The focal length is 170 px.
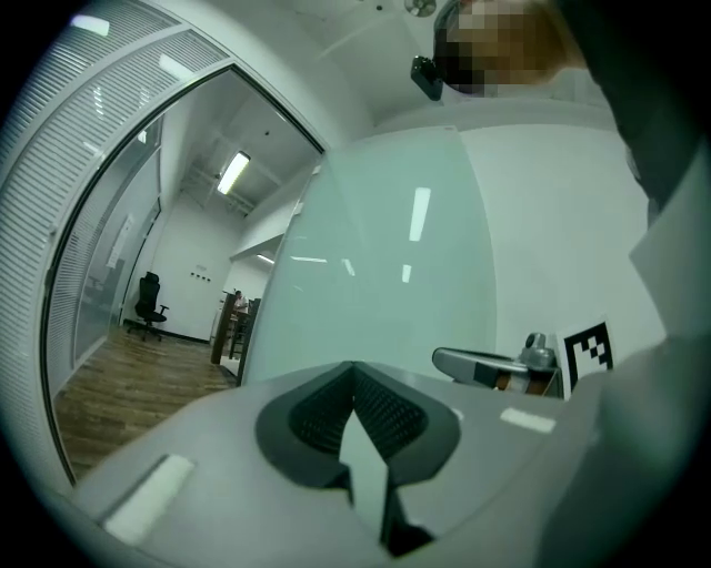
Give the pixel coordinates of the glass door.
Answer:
[378,266]

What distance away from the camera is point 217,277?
259.4 cm

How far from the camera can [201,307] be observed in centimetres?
239.7

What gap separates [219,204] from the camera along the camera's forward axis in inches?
95.54

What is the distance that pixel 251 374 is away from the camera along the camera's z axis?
1.708 feet

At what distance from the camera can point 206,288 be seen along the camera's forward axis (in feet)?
8.041

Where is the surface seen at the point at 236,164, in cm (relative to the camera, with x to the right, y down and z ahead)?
(-137.2, -135.8, 147.0)

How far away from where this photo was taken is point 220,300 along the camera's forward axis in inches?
104.94

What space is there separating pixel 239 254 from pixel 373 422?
9.731ft

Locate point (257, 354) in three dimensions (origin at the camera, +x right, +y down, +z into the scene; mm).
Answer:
(-361, 273, 544)

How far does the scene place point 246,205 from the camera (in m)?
2.665

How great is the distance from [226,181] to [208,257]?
148.5cm

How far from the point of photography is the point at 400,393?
66 millimetres

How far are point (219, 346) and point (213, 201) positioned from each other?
2.499 metres
